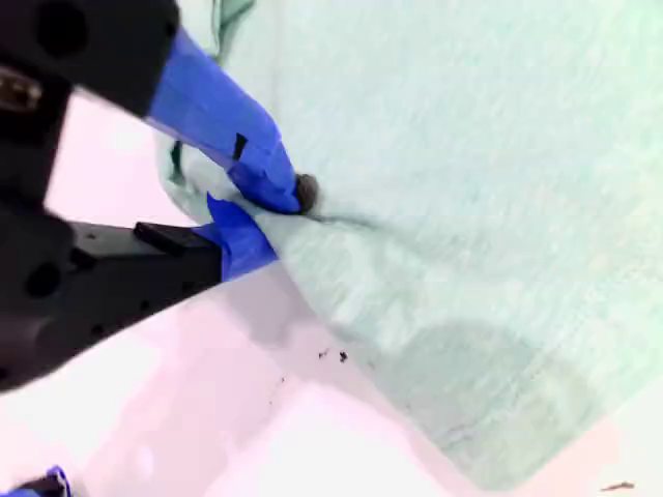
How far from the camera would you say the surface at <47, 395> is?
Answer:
20.4 centimetres
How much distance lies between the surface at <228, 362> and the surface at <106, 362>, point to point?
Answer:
6.3 centimetres
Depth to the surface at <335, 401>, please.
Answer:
14.9 centimetres
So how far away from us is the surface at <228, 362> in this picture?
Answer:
16.9 centimetres
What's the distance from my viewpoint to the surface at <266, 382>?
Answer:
16.1 centimetres
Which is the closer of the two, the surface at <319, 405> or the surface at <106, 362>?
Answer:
the surface at <319, 405>
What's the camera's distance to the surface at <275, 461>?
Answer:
15.5 centimetres
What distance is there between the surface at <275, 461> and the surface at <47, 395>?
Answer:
12.1 centimetres
